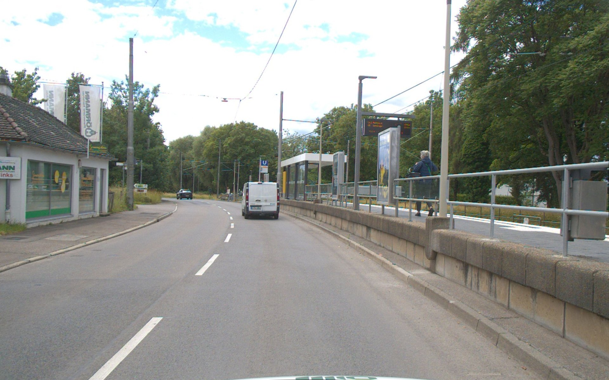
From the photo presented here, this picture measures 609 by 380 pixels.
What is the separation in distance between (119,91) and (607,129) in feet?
149

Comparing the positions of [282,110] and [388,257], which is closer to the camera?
[388,257]

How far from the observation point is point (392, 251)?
40.1 feet

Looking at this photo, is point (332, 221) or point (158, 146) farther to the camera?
point (158, 146)

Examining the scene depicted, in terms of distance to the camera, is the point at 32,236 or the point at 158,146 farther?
the point at 158,146

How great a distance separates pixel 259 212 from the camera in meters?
26.8

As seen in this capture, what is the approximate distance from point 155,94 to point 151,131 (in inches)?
328

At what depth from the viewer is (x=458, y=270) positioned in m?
7.94

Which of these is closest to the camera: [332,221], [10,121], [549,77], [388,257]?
[388,257]

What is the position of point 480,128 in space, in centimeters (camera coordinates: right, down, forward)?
(1200, -391, 3604)

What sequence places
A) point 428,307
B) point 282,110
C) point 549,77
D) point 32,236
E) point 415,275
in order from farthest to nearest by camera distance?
point 282,110 → point 549,77 → point 32,236 → point 415,275 → point 428,307

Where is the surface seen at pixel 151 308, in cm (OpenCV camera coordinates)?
(-209, 153, 676)

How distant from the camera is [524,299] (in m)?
5.85

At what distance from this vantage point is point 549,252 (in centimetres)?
592

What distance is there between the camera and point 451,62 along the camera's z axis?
908 centimetres

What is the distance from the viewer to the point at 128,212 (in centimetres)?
3018

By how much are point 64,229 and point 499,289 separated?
15300 mm

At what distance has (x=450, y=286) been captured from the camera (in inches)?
303

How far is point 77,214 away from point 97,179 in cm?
313

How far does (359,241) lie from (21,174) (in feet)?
34.2

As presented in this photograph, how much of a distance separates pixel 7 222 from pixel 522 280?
15.3m

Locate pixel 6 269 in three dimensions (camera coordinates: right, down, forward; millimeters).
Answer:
(-5704, 1471, 9628)

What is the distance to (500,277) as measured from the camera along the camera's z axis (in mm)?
6495
